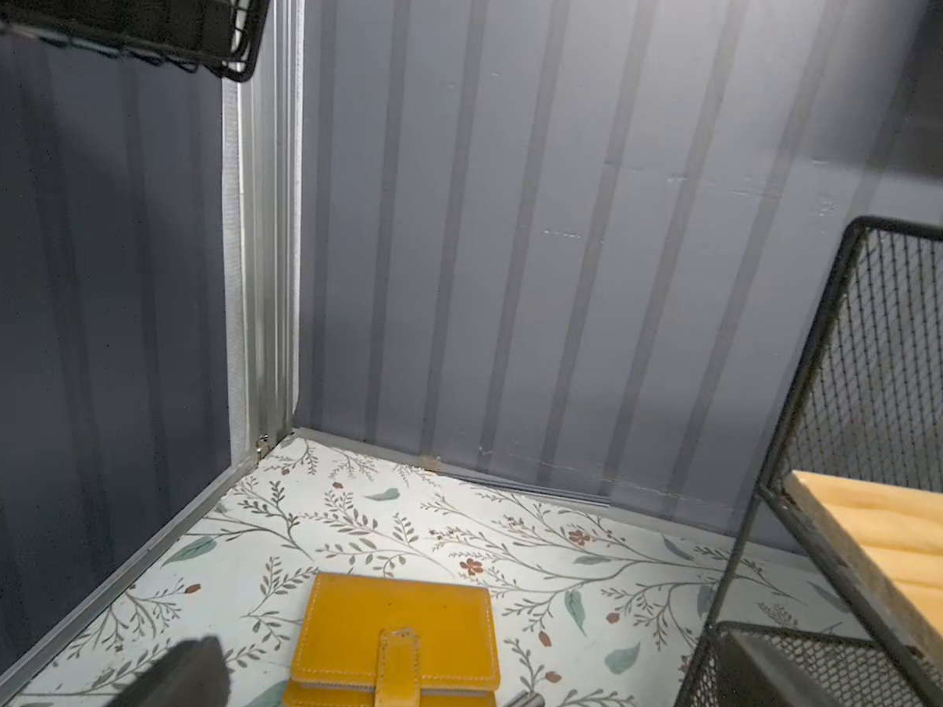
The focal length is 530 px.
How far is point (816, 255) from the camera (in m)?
0.378
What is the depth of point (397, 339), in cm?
47.2
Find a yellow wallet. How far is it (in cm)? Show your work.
Location: (395, 658)
Edge pixels: (297, 644), (497, 663)
Apparent span = sqrt((497 - 297)^2 + (663 - 644)^2) = 201 px
Actual span: about 10.4 cm
Depth = focal length * actual span / apparent span = 530 * 10.4 / 201 = 27.4 cm
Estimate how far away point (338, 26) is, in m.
0.394
